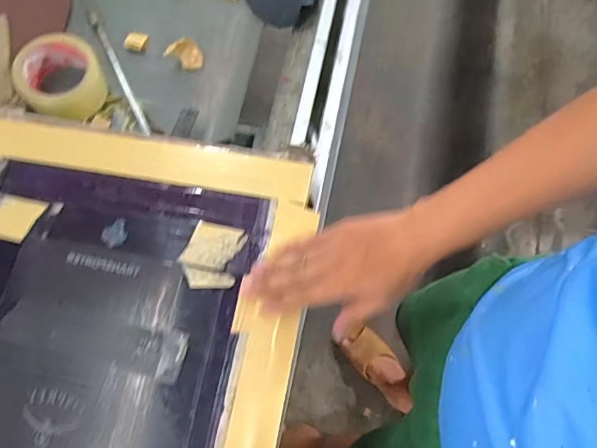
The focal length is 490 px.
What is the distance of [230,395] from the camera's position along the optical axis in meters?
0.472

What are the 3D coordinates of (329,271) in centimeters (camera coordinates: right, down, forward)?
(3.0, 4.7, 48.0)

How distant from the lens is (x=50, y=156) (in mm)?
560

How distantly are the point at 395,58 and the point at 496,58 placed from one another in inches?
14.60

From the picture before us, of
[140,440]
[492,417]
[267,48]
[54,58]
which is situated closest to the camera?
[492,417]

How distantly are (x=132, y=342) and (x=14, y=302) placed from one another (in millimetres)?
134

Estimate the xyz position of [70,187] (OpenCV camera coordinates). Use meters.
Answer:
(-0.256, -0.041, 0.546)

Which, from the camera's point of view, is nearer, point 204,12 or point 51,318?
point 51,318

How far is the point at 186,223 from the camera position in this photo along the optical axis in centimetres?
52.9

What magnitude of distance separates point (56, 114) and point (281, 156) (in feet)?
0.948

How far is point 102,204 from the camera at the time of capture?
0.538 metres

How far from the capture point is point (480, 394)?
0.338 m

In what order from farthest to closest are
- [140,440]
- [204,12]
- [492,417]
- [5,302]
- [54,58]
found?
1. [204,12]
2. [54,58]
3. [5,302]
4. [140,440]
5. [492,417]

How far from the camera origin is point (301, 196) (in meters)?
0.536

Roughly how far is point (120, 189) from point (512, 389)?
1.419 feet

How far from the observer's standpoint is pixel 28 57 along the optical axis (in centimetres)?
59.6

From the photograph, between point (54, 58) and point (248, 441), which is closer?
point (248, 441)

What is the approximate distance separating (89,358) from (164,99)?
0.341 metres

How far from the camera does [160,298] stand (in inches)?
19.84

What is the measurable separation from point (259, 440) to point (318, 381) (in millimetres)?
824

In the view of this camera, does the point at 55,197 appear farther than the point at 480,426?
Yes

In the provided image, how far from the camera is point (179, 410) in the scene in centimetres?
46.9

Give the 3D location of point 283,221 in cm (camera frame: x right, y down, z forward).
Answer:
(-1.6, -0.2, 52.8)
